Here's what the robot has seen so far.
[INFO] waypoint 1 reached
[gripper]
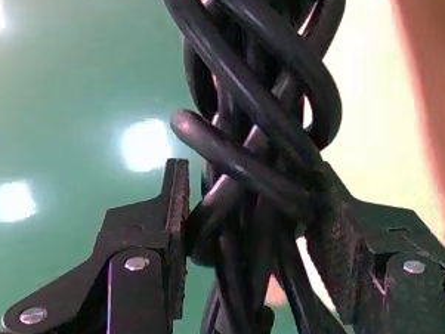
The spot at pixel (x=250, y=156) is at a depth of 14.8 centimeters.
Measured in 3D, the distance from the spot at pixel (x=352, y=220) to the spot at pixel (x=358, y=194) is 34.1 centimeters.
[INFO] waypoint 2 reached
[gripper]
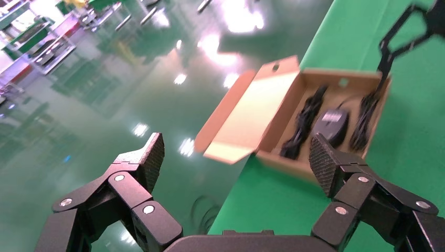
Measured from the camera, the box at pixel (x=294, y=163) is 42.6 centimeters away.
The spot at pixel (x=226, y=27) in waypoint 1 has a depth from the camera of 14.7 centimeters.
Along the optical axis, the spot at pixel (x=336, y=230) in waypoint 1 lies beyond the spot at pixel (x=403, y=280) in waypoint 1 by 2.8 centimeters.
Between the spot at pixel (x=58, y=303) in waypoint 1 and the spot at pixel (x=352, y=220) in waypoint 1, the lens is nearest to the spot at pixel (x=58, y=303) in waypoint 1.
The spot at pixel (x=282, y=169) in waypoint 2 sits 47.6 centimeters from the camera.
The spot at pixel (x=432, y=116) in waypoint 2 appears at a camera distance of 41.6 centimeters.
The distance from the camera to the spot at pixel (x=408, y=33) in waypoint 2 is 53.8 centimeters.
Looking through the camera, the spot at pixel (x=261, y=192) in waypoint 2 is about 47.9 centimeters away.
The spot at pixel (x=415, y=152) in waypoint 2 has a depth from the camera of 39.7 centimeters.
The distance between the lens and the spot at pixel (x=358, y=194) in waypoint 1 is 47.3 centimeters.
